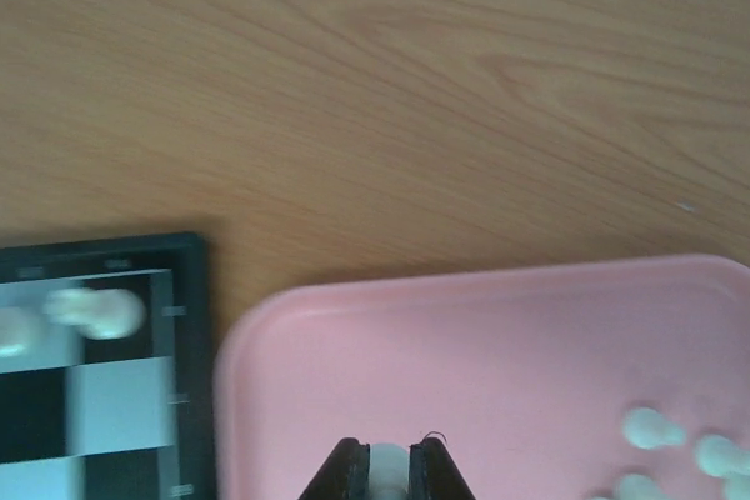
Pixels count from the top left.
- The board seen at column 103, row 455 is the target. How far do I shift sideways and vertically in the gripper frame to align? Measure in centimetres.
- It's 10.2 cm left and 5.3 cm down in the gripper's frame.
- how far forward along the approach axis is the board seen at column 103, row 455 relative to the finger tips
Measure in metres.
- 0.055 m in the pointing direction.
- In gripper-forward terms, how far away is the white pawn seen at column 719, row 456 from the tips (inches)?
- Roughly 2.8 in ahead of the tips.
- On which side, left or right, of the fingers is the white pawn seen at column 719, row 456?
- Confirmed: right.
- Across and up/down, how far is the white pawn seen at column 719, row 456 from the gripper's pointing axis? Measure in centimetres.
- You'd move 12.4 cm right and 6.5 cm down.
